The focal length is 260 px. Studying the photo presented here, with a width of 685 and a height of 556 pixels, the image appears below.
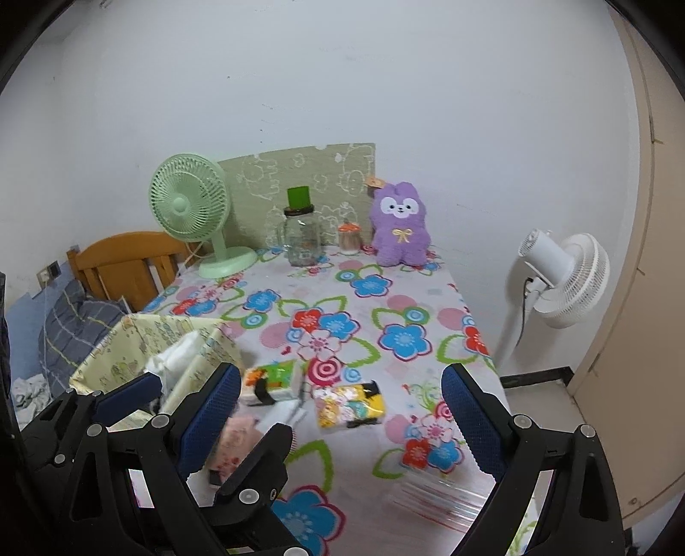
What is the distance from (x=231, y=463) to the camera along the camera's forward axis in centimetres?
21.4

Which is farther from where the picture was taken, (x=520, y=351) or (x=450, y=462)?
(x=520, y=351)

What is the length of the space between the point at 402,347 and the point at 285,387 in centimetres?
18.3

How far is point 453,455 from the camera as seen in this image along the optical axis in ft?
0.72

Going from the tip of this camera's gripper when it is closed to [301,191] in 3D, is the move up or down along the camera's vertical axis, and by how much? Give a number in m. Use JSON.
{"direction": "up", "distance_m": 0.266}

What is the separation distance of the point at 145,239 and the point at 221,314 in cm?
59.5

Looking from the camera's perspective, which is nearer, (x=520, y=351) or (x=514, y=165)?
(x=514, y=165)

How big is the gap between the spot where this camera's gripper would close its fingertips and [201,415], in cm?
7.4

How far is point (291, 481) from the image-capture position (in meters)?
0.21

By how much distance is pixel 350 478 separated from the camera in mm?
215

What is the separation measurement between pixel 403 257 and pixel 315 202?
29.5 cm

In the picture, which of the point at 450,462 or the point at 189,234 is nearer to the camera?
the point at 450,462

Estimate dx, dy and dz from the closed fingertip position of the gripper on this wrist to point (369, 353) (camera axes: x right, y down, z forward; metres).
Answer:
(0.040, 0.050, 0.242)

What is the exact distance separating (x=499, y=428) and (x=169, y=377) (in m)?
0.32

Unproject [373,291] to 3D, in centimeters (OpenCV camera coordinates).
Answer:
(6.5, -0.3, 51.6)

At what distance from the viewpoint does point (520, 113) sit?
0.48m

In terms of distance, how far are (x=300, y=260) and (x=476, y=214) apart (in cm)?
51.0

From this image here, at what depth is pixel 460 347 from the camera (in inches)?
14.18

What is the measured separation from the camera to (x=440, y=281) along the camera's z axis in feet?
1.74

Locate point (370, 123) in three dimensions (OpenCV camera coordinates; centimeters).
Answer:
(7.7, -43.7, 57.4)

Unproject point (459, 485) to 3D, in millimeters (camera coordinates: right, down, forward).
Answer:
(118, 190, 189)

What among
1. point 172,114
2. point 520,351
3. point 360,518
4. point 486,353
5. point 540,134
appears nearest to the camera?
point 360,518

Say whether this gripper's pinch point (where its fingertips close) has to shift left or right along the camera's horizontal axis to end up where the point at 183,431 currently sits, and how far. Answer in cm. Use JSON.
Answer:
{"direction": "left", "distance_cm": 5.1}

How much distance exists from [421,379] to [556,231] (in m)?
0.77

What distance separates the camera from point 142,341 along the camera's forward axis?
331 mm

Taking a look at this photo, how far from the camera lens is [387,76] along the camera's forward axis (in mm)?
496

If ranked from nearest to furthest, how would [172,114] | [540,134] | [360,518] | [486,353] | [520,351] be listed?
[360,518] < [486,353] < [540,134] < [172,114] < [520,351]
